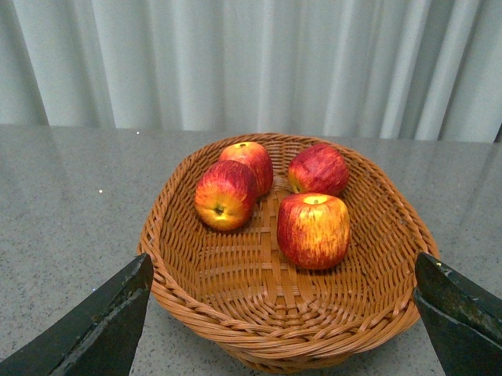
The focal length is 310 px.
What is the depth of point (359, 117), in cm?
67.4
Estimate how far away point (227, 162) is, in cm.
34.2
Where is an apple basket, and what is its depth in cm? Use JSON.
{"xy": [283, 317], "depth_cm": 24.9}
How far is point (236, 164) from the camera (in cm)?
33.8
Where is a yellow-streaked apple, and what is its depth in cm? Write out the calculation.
Location: (249, 153)
Edges: (232, 145), (272, 181)
Size in pixels = √((272 - 232)² + (181 - 145)²) = 54 px
True size ≈ 6.7 cm
Depth = focal length × true size / size in pixels = 310 × 6.7 / 54 = 38.5 cm
